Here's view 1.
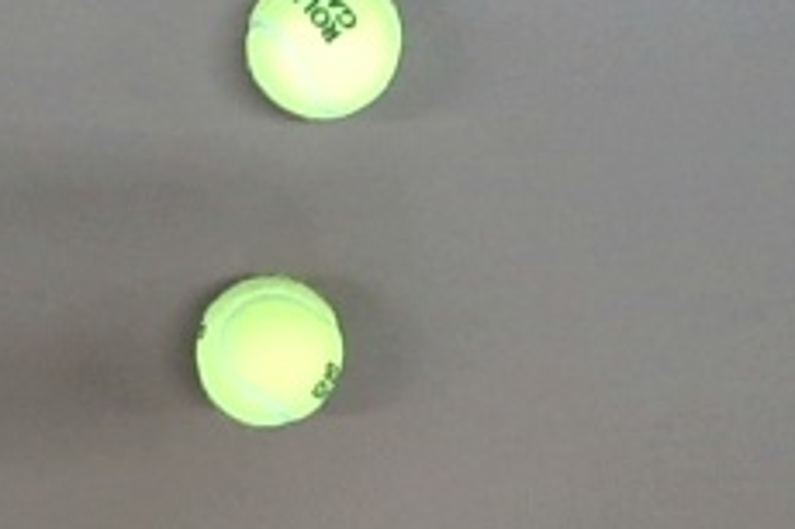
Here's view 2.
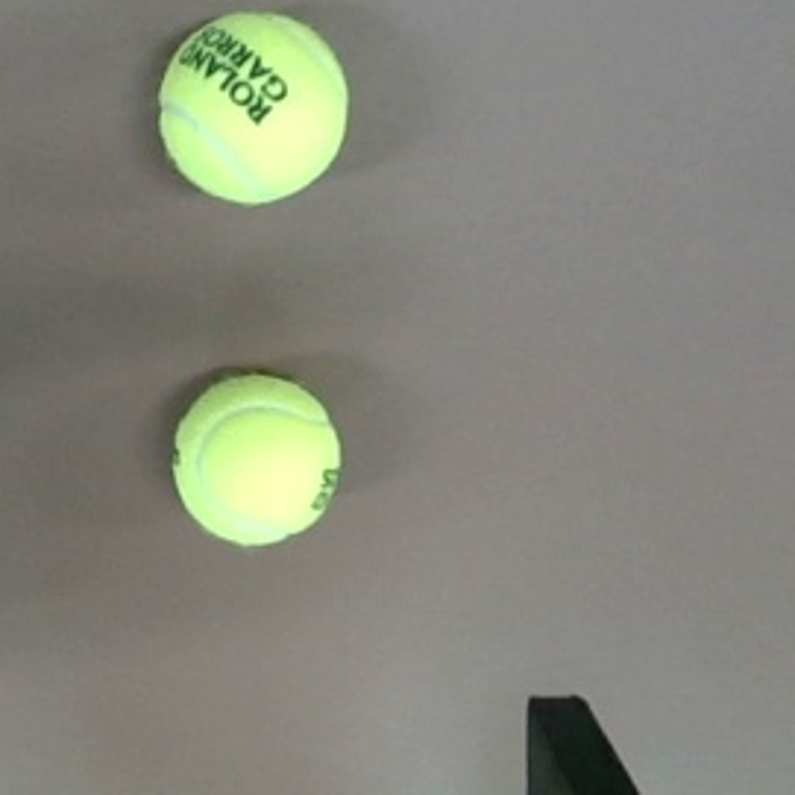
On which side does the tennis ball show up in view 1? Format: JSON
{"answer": "left"}

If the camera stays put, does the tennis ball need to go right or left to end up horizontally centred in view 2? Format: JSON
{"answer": "right"}

